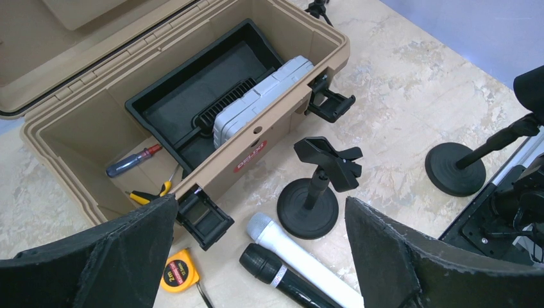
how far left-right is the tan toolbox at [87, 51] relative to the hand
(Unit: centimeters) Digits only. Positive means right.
-26.6
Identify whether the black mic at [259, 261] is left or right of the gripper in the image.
left
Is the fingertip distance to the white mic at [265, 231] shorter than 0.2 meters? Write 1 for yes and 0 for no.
0
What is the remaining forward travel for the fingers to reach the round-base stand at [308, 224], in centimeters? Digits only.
14.7
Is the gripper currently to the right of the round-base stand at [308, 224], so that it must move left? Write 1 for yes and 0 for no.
0
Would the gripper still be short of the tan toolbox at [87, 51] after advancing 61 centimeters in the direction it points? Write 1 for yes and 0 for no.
0
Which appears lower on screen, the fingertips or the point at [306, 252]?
the point at [306, 252]
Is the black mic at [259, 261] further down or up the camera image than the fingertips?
down
